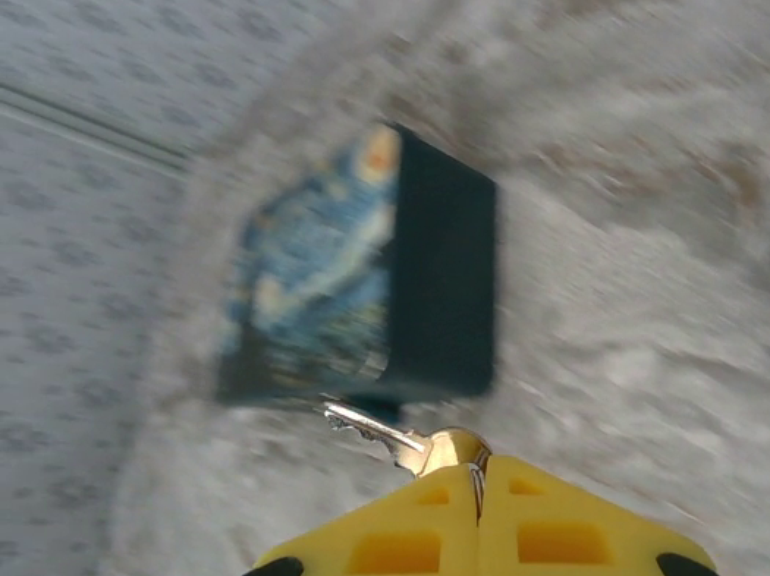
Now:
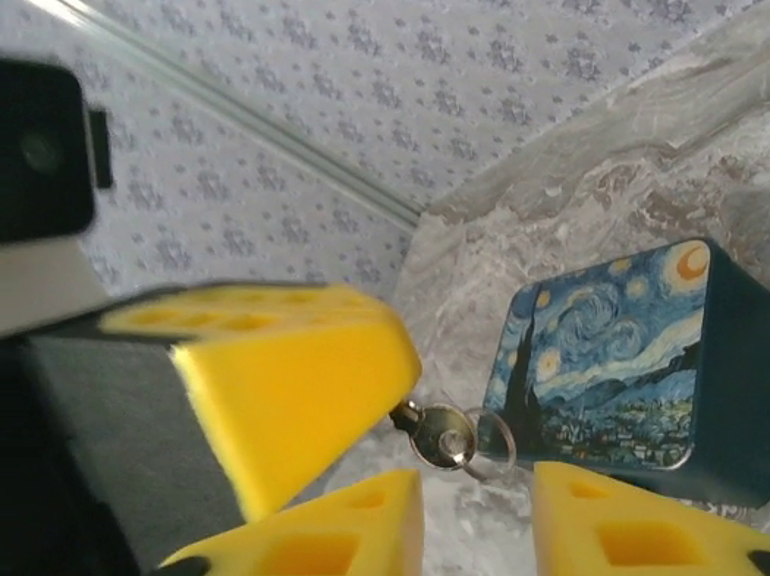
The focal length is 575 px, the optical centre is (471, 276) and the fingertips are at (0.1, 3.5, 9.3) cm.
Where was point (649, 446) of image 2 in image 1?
[352, 360]
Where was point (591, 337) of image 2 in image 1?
[302, 254]
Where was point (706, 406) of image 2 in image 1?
[400, 306]
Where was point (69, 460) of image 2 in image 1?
out of view
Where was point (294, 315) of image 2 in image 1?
out of view
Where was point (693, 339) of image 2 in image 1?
[386, 236]
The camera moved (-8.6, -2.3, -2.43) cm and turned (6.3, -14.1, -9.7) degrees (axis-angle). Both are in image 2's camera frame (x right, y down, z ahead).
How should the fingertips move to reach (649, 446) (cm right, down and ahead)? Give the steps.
In image 1: (352, 360)
Lens distortion: small
With the camera's turn undone = (352, 360) rotated by (-6.3, 14.1, 9.7) degrees = (476, 414)
Disparity in x = 476 - 649 = -173 px
Pixels from centre = 476 - 471 = 5 px
Depth = (focal length * move right - pixels from centre * move ahead) / disparity = (575 * (-8.6) - 5 * (-2.43)) / (-173) = (-4945 - (-12.15)) / (-173) = -4932.85 / (-173) = 28.5 cm
Right of the camera = (x - centre x) * depth / focal length = (649 - 471) * 28.5 / 575 = 8.8 cm
Down from the camera = (y - centre y) * depth / focal length = (446 - 276) * 28.5 / 575 = 8.4 cm
Offset = (right, down, depth) - fingertips = (8.8, 8.4, 28.5) - (0.1, 3.5, 9.3) = (8.7, 4.9, 19.2) cm
Would closing now pinch that exact spot? no
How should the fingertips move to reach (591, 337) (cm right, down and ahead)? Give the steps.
In image 1: (302, 254)
Lens distortion: small
With the camera's turn undone = (302, 254) rotated by (-6.3, 14.1, 9.7) degrees = (448, 302)
Disparity in x = 448 - 591 = -143 px
Pixels from centre = 448 - 471 = -23 px
Depth = (focal length * move right - pixels from centre * move ahead) / disparity = (575 * (-8.6) - (-23) * (-2.43)) / (-143) = (-4945 - 55.89) / (-143) = -5000.89 / (-143) = 35.0 cm
Right of the camera = (x - centre x) * depth / focal length = (591 - 471) * 35.0 / 575 = 7.3 cm
Down from the camera = (y - centre y) * depth / focal length = (337 - 276) * 35.0 / 575 = 3.7 cm
Offset = (right, down, depth) - fingertips = (7.3, 3.7, 35.0) - (0.1, 3.5, 9.3) = (7.2, 0.2, 25.7) cm
Would closing now pinch that exact spot? no
